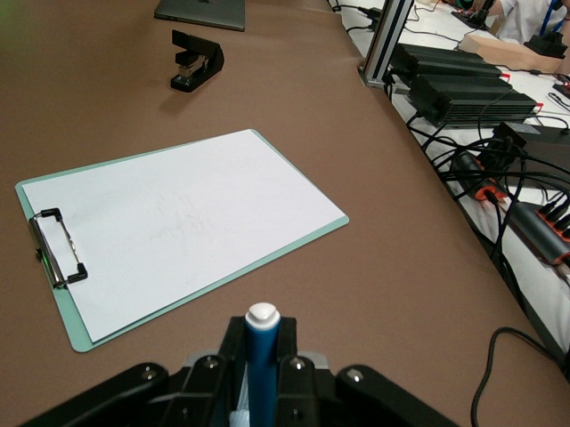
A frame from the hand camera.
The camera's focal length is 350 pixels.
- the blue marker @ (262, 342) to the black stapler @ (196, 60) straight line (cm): 55.8
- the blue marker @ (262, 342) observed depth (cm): 14.5
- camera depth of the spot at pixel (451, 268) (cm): 40.5
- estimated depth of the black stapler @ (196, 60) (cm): 58.2
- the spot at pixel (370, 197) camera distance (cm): 47.1
